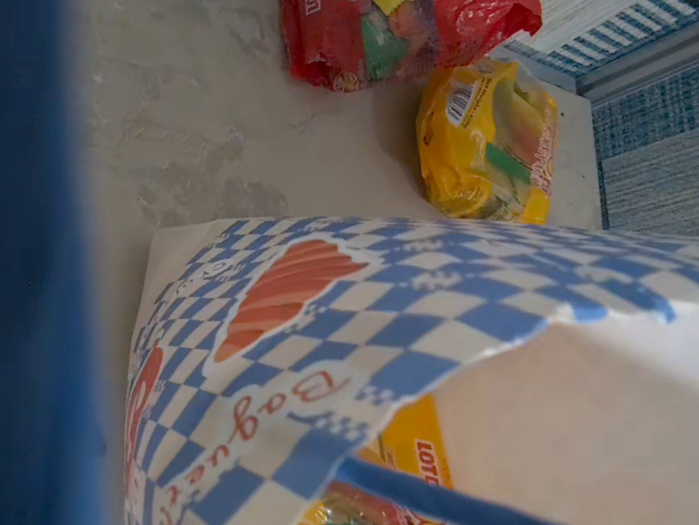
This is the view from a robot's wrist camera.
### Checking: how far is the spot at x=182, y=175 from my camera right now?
38.9 centimeters

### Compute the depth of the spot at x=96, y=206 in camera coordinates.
33.7 centimeters

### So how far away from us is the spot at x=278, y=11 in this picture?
48.7 centimeters

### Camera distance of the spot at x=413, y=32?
45.6 centimeters

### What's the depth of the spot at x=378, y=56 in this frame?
46.0 centimeters

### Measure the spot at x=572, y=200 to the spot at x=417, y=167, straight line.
25.9 centimeters

